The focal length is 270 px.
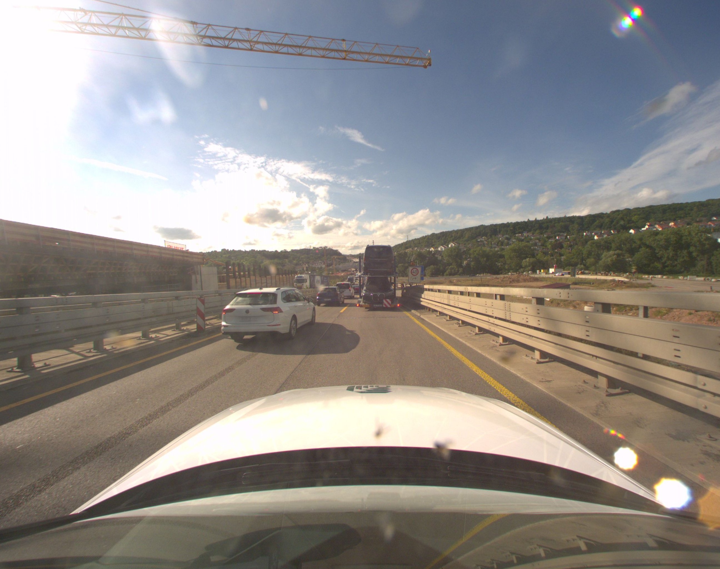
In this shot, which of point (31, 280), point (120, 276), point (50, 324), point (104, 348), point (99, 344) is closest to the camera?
point (50, 324)

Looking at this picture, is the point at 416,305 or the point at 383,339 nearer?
the point at 383,339

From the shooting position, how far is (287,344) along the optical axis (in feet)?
22.1

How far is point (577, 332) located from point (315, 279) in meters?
60.5

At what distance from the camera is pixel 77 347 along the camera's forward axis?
21.6 feet

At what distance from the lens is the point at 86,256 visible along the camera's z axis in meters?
22.9

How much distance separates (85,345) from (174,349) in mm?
2357

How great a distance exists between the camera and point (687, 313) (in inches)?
1333

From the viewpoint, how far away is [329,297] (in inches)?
758

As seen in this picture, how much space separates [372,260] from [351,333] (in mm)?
7832

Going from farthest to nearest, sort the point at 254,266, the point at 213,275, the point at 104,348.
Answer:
1. the point at 254,266
2. the point at 213,275
3. the point at 104,348

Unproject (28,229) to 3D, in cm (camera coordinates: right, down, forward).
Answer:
(-2241, -348, 1795)

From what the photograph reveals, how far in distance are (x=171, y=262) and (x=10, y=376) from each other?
108 ft

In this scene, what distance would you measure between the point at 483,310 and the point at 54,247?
2879cm

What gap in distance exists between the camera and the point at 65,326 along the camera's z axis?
5.47 meters

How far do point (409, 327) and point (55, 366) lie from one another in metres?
8.35

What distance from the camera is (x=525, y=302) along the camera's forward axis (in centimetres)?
514

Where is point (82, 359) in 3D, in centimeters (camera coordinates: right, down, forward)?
(-583, 156, 557)

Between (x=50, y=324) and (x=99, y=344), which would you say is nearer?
(x=50, y=324)

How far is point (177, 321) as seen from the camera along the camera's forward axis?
28.3 feet

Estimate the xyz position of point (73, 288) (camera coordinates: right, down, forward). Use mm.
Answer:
(-26825, 501, 24776)

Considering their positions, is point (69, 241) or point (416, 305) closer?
point (416, 305)

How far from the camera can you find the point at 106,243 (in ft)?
76.4
